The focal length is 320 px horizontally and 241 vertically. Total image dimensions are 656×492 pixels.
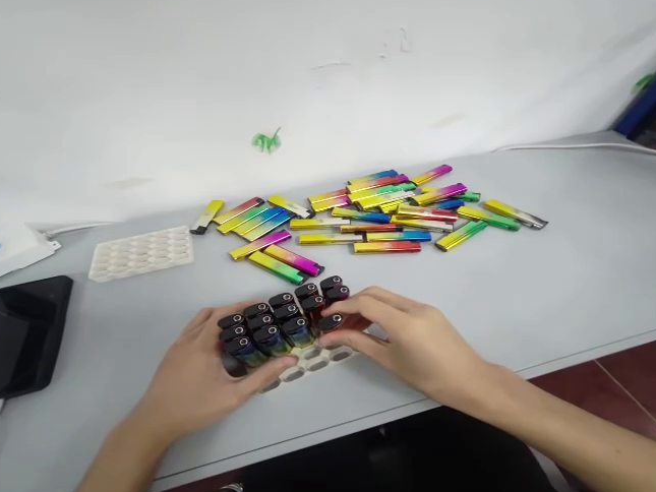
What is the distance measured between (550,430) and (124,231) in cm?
53.9

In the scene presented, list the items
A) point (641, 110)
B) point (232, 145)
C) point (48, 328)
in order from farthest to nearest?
point (641, 110) > point (232, 145) > point (48, 328)

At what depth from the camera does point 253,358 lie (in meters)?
0.300

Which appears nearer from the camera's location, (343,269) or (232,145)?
(343,269)

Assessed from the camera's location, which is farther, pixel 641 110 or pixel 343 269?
pixel 641 110

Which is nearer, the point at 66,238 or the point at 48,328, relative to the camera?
the point at 48,328

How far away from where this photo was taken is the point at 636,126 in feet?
1.847

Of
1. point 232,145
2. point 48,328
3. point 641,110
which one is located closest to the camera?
point 48,328

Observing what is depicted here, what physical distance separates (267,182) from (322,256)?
0.589 feet

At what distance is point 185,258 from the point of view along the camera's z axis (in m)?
0.401

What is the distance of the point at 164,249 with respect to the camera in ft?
1.353

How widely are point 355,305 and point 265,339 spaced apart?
0.077 m

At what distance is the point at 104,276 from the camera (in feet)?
1.293

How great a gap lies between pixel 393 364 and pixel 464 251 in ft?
0.728

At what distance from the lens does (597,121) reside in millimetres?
559

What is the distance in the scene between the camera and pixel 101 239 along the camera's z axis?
1.507ft

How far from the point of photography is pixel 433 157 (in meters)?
0.527

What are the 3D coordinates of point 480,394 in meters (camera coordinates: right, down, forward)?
(0.101, 0.130, 0.217)

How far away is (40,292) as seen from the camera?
1.272 ft

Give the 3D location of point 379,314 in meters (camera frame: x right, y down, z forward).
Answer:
(0.037, 0.064, 0.233)

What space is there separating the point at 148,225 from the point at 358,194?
308mm

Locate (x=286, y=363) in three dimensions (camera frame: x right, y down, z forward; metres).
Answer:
(-0.033, 0.127, 0.271)

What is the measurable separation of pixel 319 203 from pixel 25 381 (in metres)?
0.395
